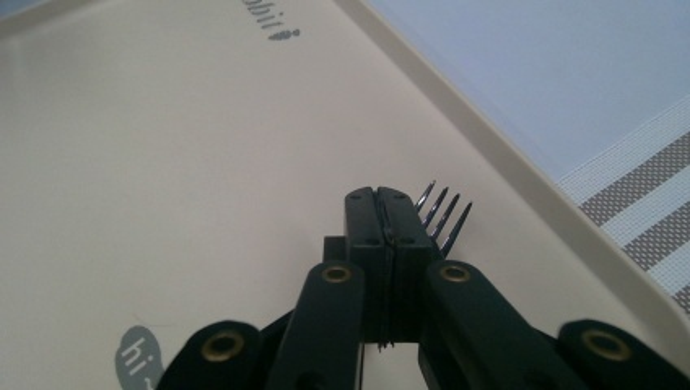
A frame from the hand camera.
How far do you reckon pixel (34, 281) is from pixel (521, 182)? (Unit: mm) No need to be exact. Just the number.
231
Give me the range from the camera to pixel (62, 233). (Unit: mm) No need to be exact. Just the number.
178
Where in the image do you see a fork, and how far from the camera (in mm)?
(448, 210), 159 mm
